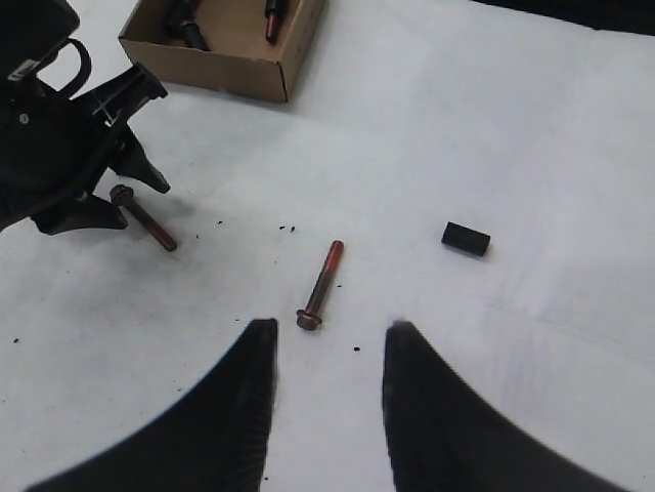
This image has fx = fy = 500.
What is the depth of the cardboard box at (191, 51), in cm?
44.8
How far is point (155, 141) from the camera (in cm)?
45.6
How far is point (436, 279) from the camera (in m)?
0.39
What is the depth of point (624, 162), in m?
0.42
